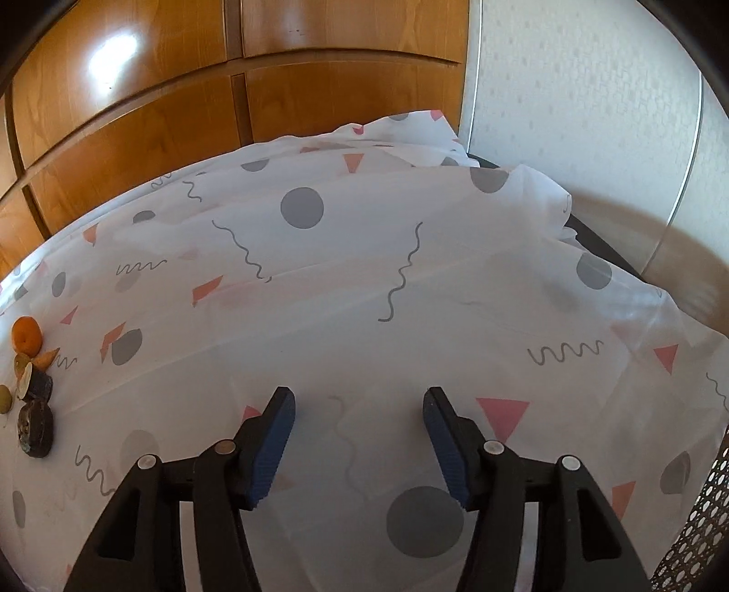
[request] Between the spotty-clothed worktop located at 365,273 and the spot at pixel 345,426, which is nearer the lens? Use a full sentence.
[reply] Between the spot at pixel 345,426 and the spotty-clothed worktop located at 365,273, the one more in the foreground is the spot at pixel 345,426.
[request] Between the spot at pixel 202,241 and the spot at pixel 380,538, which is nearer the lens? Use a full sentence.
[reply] Between the spot at pixel 380,538 and the spot at pixel 202,241, the one more in the foreground is the spot at pixel 380,538.
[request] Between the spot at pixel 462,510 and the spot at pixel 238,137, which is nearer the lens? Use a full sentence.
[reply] Between the spot at pixel 238,137 and the spot at pixel 462,510, the one more in the foreground is the spot at pixel 462,510.
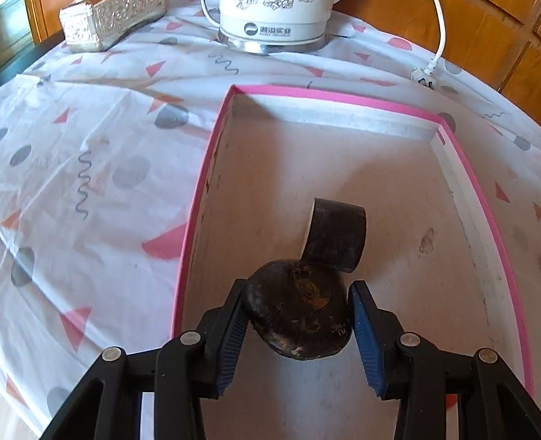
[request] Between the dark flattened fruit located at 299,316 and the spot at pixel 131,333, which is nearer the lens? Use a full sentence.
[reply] Between the spot at pixel 131,333 and the dark flattened fruit located at 299,316, the one more in the foreground is the dark flattened fruit located at 299,316.
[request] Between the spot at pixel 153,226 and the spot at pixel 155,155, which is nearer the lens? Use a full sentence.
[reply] Between the spot at pixel 155,155 and the spot at pixel 153,226, the one more in the foreground is the spot at pixel 153,226.
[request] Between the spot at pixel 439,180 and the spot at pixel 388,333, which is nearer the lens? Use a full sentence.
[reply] Between the spot at pixel 388,333 and the spot at pixel 439,180, the one more in the foreground is the spot at pixel 388,333.
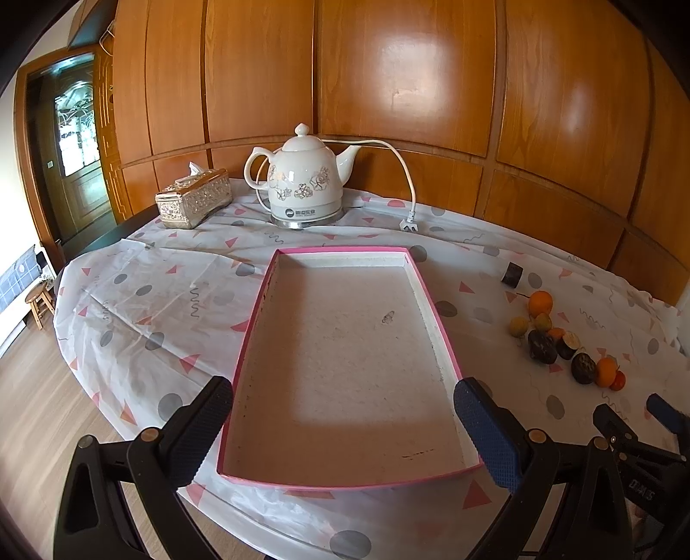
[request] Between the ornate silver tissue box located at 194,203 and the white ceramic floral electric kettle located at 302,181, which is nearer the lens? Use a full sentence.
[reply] Between the white ceramic floral electric kettle located at 302,181 and the ornate silver tissue box located at 194,203, the one more in the foreground is the white ceramic floral electric kettle.
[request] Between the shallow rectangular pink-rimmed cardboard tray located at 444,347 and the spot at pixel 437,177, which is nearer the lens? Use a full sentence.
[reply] Between the spot at pixel 437,177 and the shallow rectangular pink-rimmed cardboard tray located at 444,347, the one more in the foreground is the shallow rectangular pink-rimmed cardboard tray located at 444,347.
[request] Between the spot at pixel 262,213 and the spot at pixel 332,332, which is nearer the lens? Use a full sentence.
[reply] Between the spot at pixel 332,332 and the spot at pixel 262,213, the one more in the foreground is the spot at pixel 332,332.
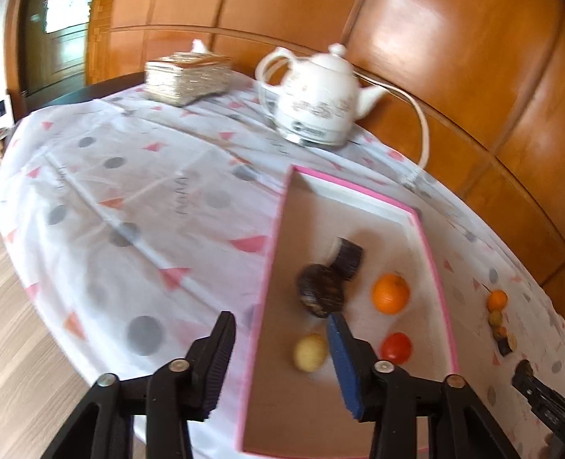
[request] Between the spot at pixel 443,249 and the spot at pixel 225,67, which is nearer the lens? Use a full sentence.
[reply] Between the spot at pixel 225,67 and the spot at pixel 443,249, the one more in the foreground is the spot at pixel 443,249.
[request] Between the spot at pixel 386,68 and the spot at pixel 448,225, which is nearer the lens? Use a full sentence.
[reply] Between the spot at pixel 448,225 and the spot at pixel 386,68, the one more in the foreground is the spot at pixel 448,225.
